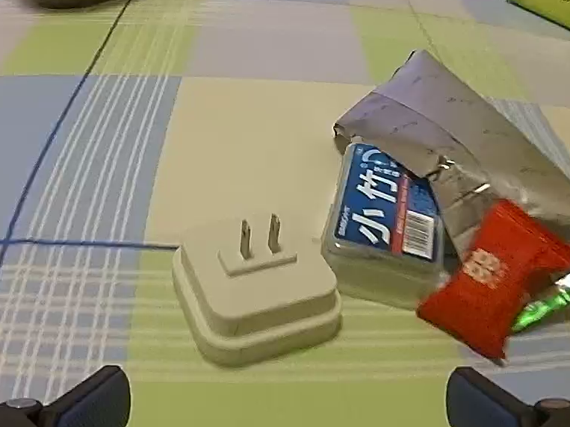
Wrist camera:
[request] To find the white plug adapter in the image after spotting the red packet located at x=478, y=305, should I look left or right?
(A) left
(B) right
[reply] A
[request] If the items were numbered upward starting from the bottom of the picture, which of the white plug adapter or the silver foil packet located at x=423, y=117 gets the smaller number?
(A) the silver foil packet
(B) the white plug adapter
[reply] B
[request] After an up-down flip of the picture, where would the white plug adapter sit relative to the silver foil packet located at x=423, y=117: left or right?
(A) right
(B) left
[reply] B
